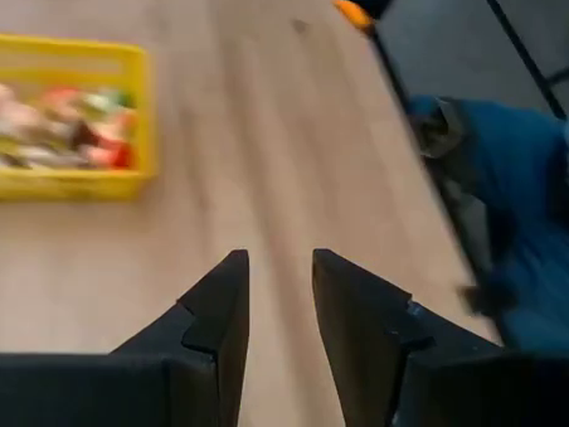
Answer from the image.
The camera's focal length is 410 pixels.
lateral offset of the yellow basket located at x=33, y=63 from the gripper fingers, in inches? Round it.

7 in to the left.

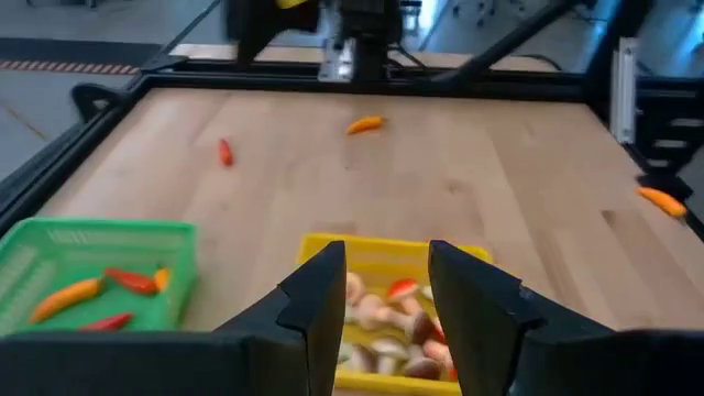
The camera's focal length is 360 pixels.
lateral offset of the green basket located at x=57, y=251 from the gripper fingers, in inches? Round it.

11 in to the left.

